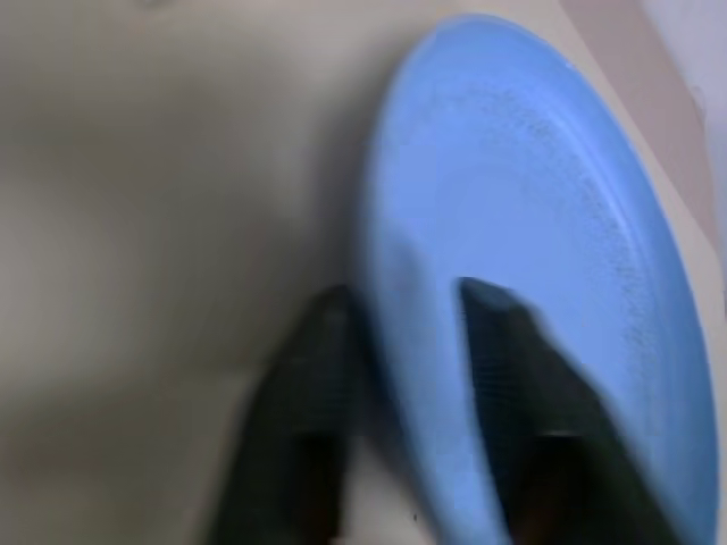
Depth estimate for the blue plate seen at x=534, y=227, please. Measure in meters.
about 0.177 m
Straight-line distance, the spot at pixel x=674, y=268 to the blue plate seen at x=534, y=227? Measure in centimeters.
about 9.9 cm
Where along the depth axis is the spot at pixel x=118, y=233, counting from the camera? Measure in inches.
about 3.4 in
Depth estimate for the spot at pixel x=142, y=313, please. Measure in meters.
about 0.085 m
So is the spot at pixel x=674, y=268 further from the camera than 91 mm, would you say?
yes
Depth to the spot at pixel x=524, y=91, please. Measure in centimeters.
about 17.9 cm
